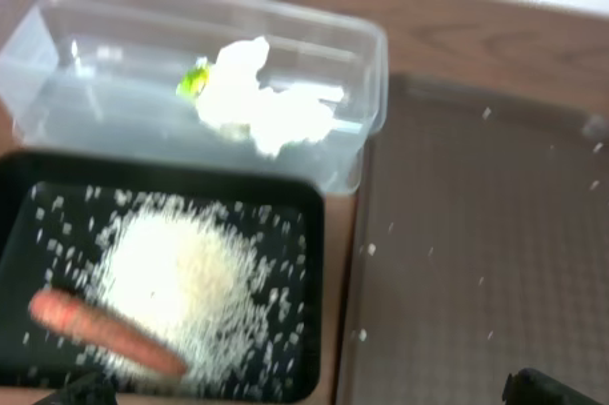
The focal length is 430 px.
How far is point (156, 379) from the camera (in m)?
0.326
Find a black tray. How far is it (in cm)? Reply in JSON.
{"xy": [1, 260], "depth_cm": 34.8}
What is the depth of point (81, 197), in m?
0.381
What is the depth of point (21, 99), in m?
0.334
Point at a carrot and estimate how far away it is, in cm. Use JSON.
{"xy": [75, 320], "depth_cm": 31.2}
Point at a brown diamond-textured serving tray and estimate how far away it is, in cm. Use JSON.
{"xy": [505, 280], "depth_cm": 40.5}
